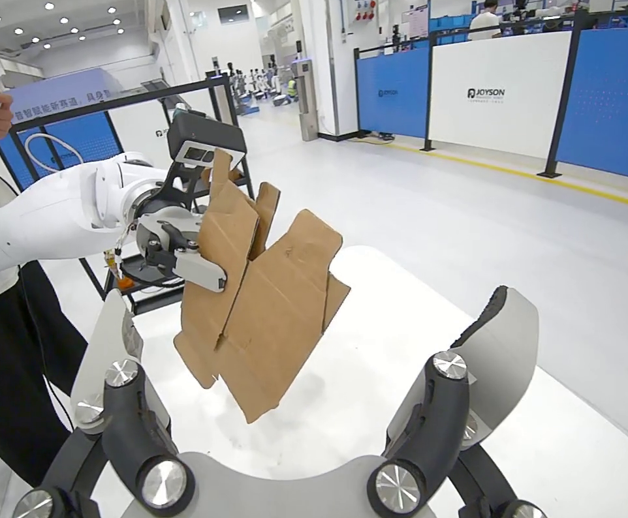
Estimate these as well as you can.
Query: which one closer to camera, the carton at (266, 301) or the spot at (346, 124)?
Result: The carton at (266, 301).
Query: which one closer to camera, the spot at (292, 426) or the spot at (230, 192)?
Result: The spot at (230, 192).
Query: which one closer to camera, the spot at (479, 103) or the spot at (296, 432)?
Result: The spot at (296, 432).
